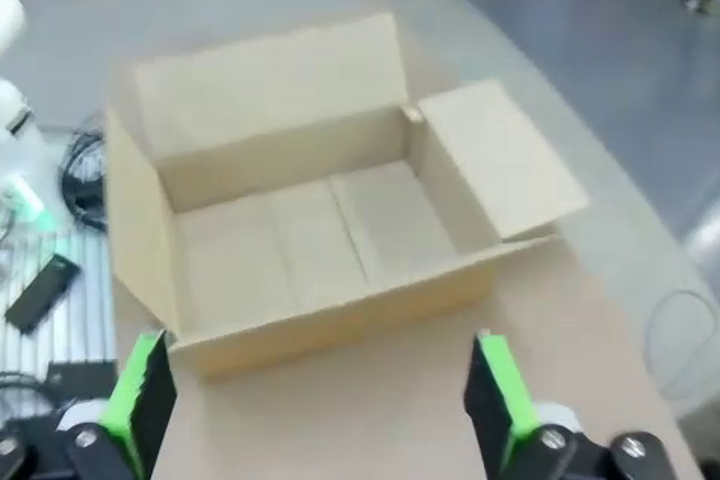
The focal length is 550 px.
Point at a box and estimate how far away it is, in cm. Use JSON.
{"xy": [312, 196], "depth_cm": 75.3}
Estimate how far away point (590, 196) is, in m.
1.77
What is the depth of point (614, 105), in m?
2.06
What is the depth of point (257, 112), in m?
0.68
